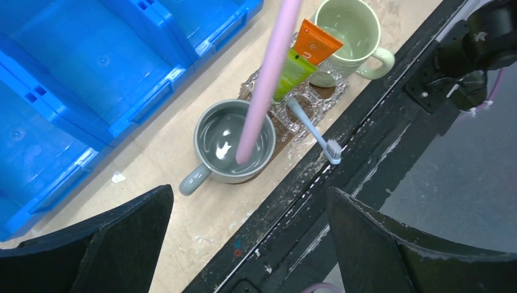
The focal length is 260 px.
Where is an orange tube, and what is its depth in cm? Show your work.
Position in the image: (316, 45)
Endpoints: (298, 34), (330, 55)
Size in the image = √((330 − 298)² + (55 − 34)²) = 38 px
Physical size ≈ 4.0 cm
Distance = focal length × physical size ÷ size in the image = 260 × 4.0 ÷ 38 = 27.4 cm
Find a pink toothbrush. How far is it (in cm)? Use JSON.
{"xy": [278, 45], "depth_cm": 11.2}
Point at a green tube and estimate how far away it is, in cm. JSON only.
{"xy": [299, 68], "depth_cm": 26.1}
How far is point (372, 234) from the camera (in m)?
0.087
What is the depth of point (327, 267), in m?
0.402
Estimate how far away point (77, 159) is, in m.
0.317
